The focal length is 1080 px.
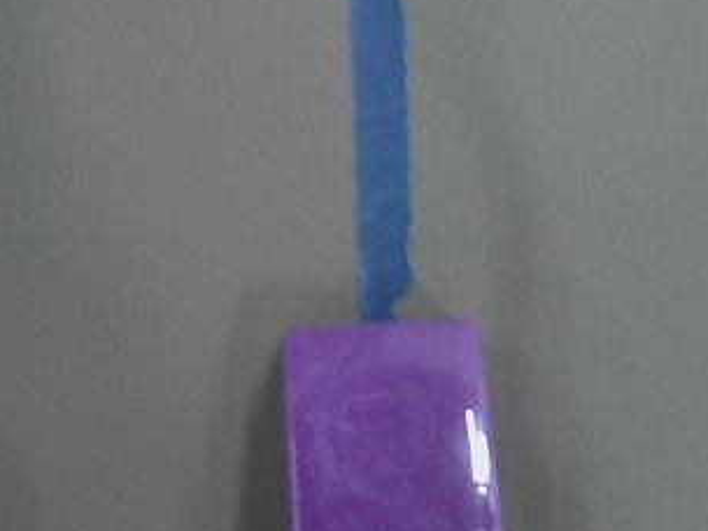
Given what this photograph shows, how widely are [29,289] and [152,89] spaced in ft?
0.14

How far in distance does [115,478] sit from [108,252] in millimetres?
40

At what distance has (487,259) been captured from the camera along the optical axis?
19.2 centimetres

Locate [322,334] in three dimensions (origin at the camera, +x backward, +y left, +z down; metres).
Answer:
(-0.169, 0.005, 0.011)

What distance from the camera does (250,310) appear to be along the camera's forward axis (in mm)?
192

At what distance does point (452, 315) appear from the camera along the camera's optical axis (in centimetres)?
19.1

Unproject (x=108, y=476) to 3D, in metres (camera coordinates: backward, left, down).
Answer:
(-0.191, 0.043, 0.037)

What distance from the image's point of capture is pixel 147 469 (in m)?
0.19

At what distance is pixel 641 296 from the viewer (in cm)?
19.3

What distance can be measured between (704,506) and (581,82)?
7.8 cm

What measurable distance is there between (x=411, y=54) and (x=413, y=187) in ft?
0.08

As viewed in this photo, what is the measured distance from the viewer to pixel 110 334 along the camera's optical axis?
0.629 ft

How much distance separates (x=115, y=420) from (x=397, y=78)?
0.08 metres

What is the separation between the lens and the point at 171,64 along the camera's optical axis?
192mm

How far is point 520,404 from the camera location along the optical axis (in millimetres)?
191

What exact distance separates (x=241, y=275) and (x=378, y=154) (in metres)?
0.03

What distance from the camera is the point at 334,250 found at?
192 millimetres

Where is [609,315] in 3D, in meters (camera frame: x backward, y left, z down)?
(-0.192, -0.045, 0.009)
